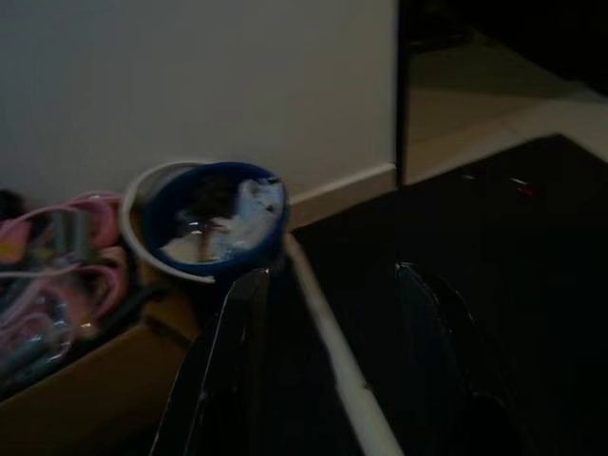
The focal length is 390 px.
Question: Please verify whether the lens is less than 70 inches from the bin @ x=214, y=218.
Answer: yes

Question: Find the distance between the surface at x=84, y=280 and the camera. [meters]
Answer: Close to 0.646 meters.

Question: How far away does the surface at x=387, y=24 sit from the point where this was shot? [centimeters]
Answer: Roughly 81.4 centimeters.

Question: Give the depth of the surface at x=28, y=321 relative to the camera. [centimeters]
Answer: It's about 60.7 centimeters away.

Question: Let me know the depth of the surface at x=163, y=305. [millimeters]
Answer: 652 millimeters, roughly.

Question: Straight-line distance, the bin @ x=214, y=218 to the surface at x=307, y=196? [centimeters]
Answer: My estimate is 29.0 centimeters.

